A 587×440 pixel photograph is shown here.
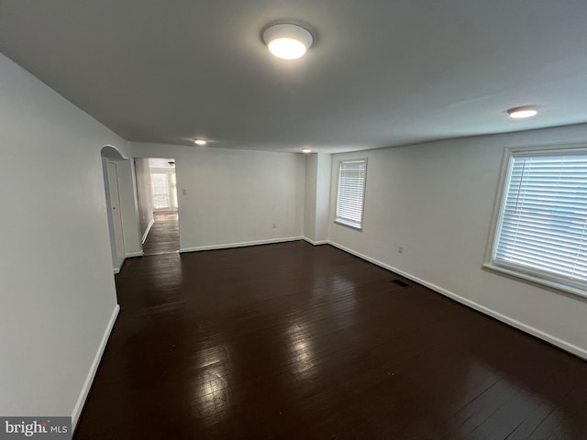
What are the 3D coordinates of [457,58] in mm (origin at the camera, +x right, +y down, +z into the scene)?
(775, -766, 1096)

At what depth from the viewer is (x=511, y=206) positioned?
2721 mm

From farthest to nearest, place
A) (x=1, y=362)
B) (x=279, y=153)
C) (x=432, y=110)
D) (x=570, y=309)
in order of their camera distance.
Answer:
1. (x=279, y=153)
2. (x=570, y=309)
3. (x=432, y=110)
4. (x=1, y=362)

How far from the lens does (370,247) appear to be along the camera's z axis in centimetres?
477

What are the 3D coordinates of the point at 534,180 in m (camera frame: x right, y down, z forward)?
(2.64, -0.44, 2.54)

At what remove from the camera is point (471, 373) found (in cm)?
207

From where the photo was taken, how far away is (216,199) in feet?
17.2

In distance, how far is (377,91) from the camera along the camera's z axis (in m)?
1.54

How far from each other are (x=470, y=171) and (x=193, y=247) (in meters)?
5.23

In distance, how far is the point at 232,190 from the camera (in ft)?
17.6

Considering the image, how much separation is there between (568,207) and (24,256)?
14.1ft

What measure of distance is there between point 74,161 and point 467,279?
14.8 ft

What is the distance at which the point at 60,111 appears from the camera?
1.69m

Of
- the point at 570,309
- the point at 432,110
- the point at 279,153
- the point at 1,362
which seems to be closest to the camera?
the point at 1,362

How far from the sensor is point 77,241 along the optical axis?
183cm

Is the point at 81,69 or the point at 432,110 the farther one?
the point at 432,110

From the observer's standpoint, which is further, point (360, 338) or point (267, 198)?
point (267, 198)

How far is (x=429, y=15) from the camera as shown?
82cm

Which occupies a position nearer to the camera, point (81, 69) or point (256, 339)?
point (81, 69)

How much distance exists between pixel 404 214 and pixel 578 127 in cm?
210

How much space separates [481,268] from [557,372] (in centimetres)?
118

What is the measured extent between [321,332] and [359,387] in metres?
0.72

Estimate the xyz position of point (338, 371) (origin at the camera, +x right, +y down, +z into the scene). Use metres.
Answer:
(0.40, 1.34, 2.05)
